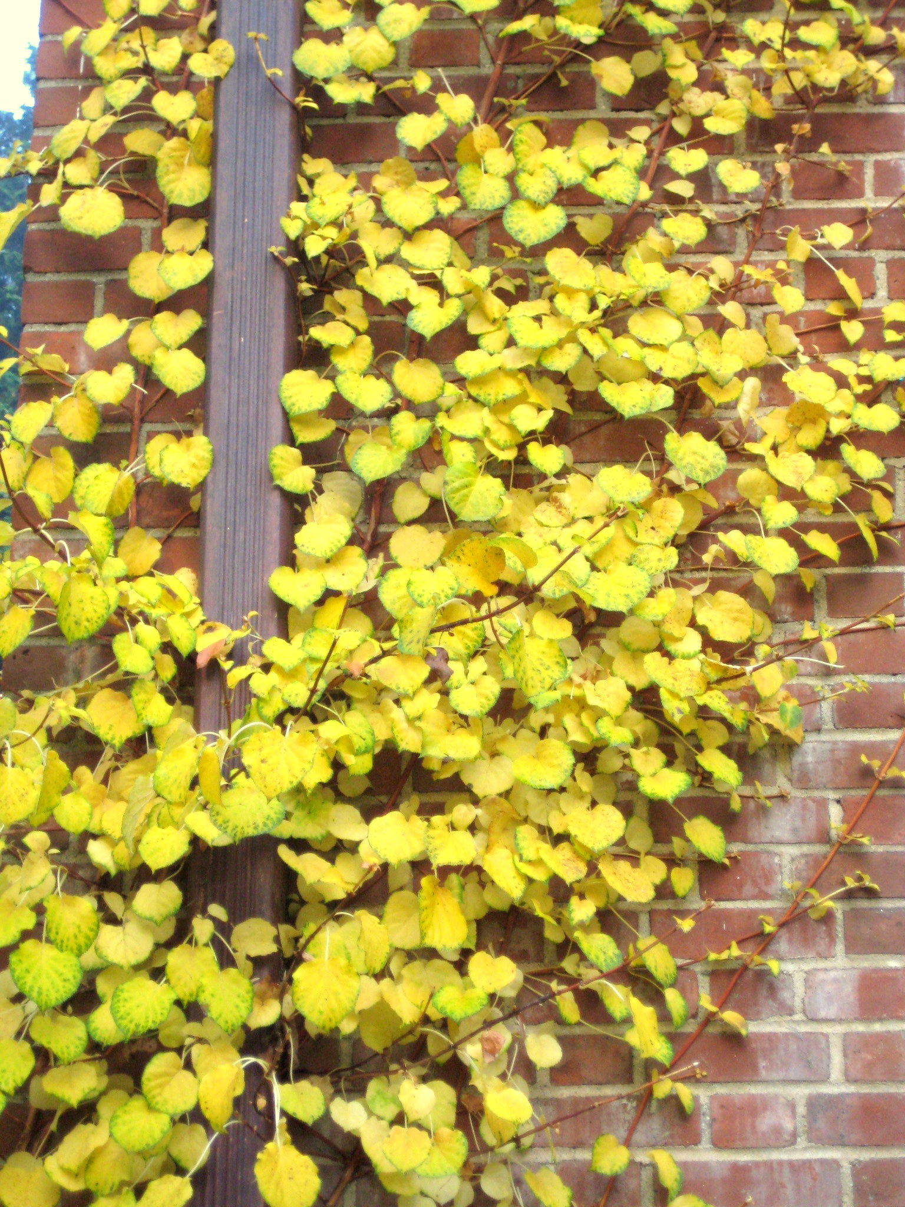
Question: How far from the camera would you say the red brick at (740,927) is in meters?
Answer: About 1.35 m from the camera.

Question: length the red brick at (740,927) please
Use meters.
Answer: 0.20 m or so.

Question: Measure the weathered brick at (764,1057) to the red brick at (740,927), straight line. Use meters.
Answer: They're about 0.14 m apart.

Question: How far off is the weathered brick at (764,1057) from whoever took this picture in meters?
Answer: Its depth is about 1.33 m.

